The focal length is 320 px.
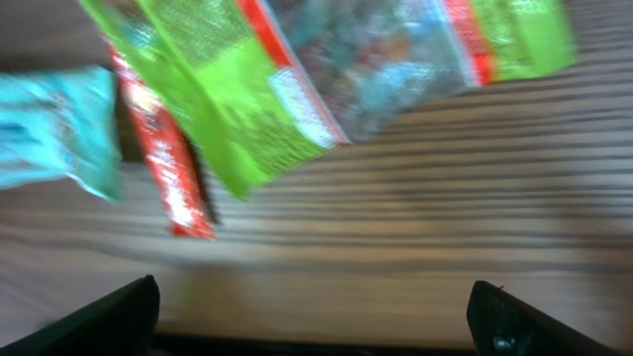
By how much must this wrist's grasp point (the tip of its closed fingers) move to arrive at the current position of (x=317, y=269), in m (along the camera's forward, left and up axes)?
(0.150, -0.004, -0.036)

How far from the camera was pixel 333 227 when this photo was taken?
224 mm

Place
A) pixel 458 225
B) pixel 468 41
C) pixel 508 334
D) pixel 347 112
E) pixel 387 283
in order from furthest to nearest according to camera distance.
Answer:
pixel 387 283, pixel 458 225, pixel 347 112, pixel 468 41, pixel 508 334

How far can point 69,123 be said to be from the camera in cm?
18.5

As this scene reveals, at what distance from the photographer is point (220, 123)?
0.175 metres

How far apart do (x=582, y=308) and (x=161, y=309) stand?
33.9cm

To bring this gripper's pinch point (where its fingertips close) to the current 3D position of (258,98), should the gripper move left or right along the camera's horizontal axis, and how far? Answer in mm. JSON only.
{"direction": "left", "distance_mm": 27}

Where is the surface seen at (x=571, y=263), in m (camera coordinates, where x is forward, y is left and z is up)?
(0.207, -0.168, -0.057)

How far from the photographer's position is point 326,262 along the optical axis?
0.240 meters

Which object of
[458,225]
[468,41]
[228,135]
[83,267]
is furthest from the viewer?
[83,267]

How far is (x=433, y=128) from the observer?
0.592 ft

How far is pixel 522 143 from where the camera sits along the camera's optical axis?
0.580ft

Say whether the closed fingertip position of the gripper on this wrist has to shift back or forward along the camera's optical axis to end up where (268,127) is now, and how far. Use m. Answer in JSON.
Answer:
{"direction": "forward", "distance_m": 0.071}

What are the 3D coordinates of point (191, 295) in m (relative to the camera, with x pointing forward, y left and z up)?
(0.281, 0.107, -0.104)

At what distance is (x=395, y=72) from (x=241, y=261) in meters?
0.181

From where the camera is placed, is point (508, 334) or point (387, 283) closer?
point (508, 334)

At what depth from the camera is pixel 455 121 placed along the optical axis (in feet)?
0.579

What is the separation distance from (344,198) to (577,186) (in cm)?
13.5

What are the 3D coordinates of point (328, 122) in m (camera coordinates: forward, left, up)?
(0.160, -0.008, 0.027)

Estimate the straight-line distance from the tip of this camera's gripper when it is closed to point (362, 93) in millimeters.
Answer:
98

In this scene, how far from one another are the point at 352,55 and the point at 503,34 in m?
0.062

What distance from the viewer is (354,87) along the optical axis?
0.502ft

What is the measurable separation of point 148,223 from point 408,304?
210mm

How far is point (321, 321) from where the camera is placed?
0.271m

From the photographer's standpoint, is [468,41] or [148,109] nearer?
[468,41]

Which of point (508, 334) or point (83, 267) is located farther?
point (83, 267)

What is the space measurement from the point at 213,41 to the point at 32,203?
228 millimetres
